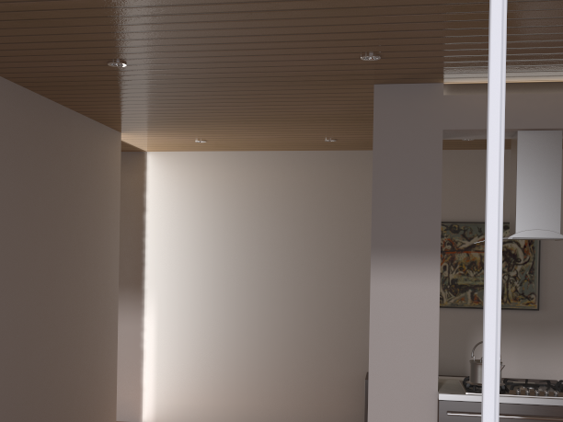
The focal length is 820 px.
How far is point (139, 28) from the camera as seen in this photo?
375cm

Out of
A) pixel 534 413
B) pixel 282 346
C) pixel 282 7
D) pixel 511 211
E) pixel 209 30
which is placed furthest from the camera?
pixel 282 346

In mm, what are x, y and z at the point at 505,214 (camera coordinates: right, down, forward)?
(2054, 39, 7615)

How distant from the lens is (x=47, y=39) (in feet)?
13.0

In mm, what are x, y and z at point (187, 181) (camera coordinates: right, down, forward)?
(-931, -289, 8043)

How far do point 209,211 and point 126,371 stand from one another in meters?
1.80

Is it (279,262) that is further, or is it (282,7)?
(279,262)

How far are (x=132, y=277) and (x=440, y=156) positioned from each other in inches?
163

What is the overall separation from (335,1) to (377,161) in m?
1.66

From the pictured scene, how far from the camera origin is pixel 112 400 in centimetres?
667

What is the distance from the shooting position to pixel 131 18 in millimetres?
3595

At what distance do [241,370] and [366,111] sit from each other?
10.5 feet

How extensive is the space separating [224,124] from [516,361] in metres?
3.50

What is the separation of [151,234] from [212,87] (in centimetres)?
330

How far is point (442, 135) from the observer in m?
4.83

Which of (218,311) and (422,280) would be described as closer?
(422,280)

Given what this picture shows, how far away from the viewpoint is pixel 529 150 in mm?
4827

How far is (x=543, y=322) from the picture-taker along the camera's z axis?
7514 millimetres

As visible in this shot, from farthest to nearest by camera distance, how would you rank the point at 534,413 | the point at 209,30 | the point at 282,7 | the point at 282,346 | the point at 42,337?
the point at 282,346
the point at 42,337
the point at 534,413
the point at 209,30
the point at 282,7

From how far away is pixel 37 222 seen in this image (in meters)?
5.24

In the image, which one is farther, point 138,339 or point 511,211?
point 138,339

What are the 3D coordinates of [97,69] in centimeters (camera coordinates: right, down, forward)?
(-102, -79, 456)

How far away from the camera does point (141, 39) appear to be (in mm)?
3942
